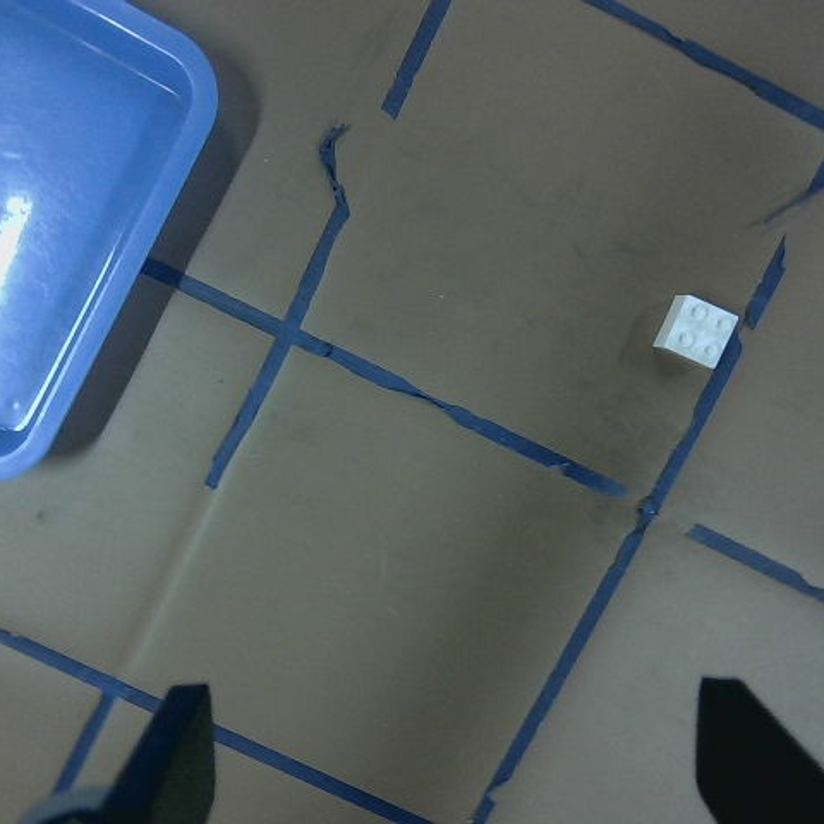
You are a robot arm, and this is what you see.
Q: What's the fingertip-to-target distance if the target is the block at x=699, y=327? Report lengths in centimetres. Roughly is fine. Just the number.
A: 34
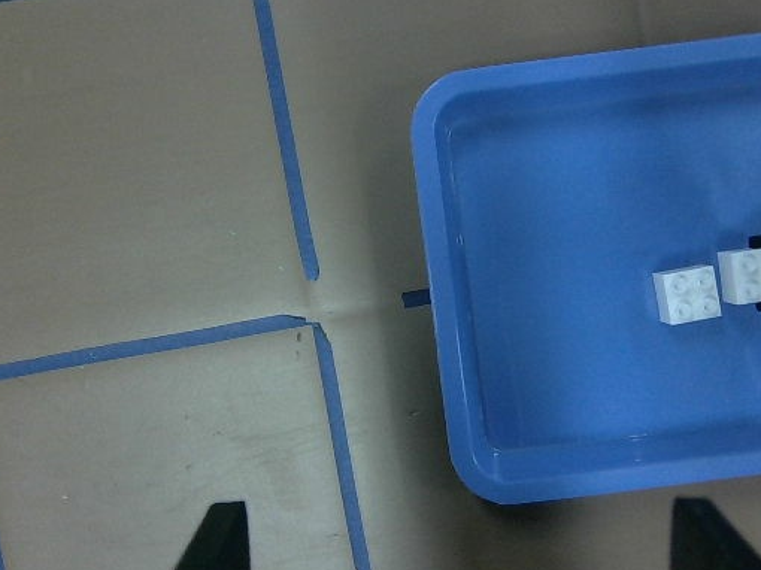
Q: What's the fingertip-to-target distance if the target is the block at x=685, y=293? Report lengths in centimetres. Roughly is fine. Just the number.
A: 31
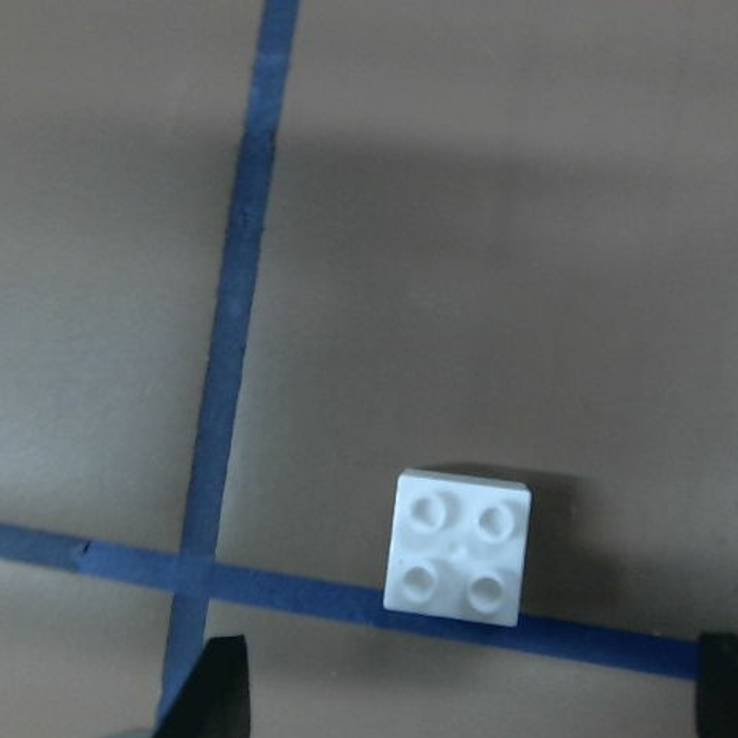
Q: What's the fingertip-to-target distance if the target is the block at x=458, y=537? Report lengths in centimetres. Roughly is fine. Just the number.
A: 2
